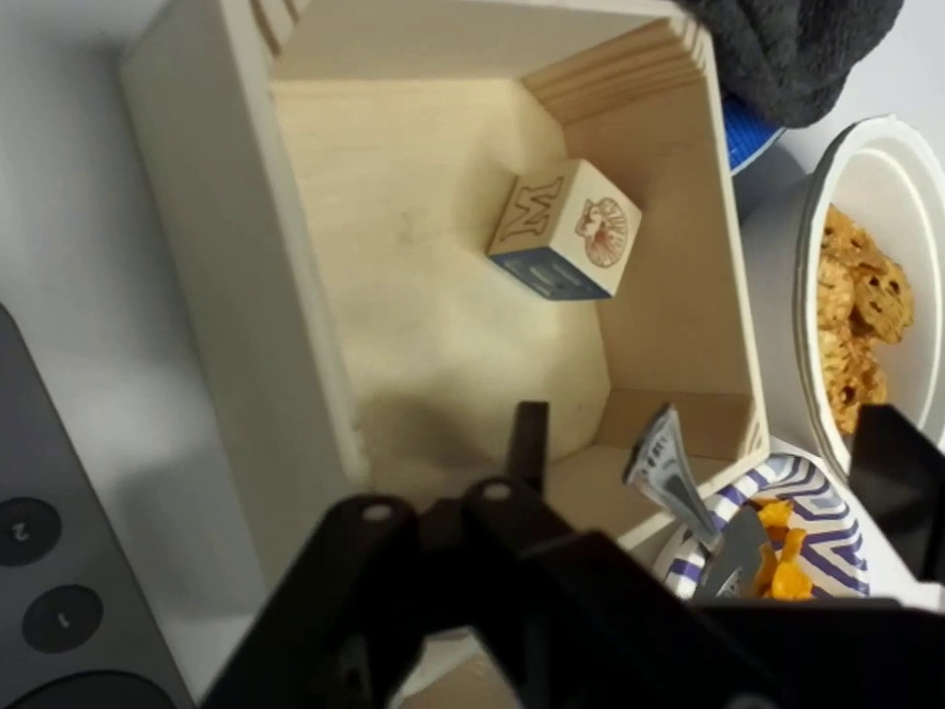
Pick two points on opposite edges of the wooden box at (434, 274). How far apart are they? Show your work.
Actual size ≈ 14.3 cm
Edge pixels: (184, 293), (739, 252)
Apparent size = √((739 − 184)² + (293 − 252)²) = 557 px
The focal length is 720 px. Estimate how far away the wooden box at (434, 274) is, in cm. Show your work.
Depth = focal length × actual size / apparent size = 720 × 14.3 / 557 = 18.5 cm
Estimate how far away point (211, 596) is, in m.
0.17
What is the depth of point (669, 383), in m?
0.24
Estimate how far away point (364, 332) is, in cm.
19.2
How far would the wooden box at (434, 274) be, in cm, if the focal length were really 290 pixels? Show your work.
Depth = focal length × actual size / apparent size = 290 × 14.3 / 557 = 7.4 cm
